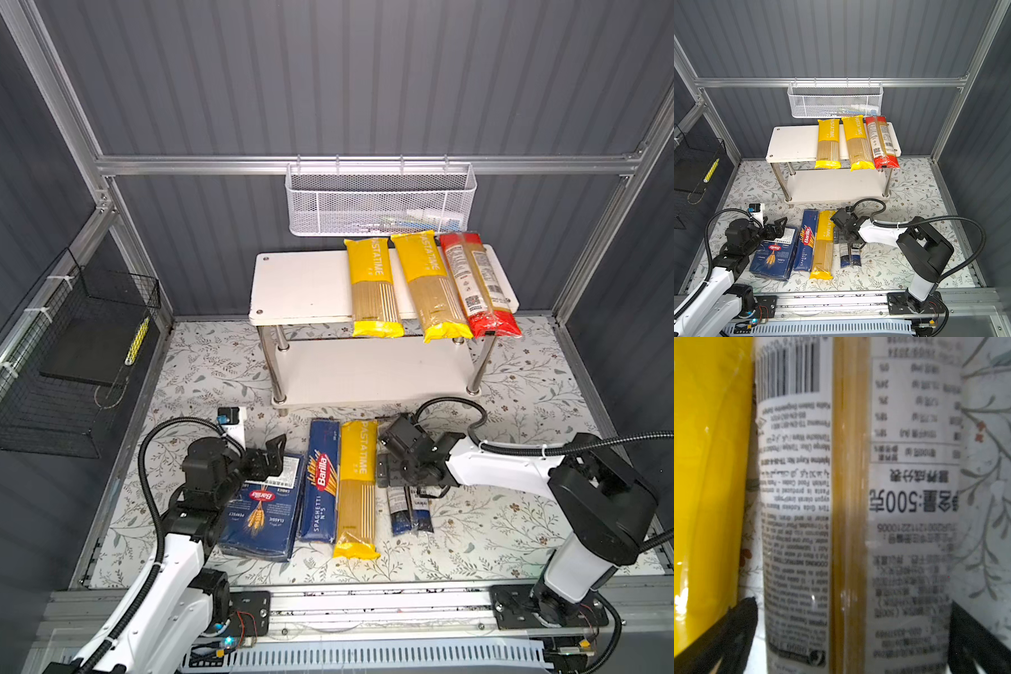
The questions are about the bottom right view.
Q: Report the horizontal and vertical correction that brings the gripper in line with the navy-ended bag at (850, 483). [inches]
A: Right: 0.1 inches / up: 2.4 inches.
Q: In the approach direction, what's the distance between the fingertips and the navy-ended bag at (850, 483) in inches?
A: 0.2 inches.
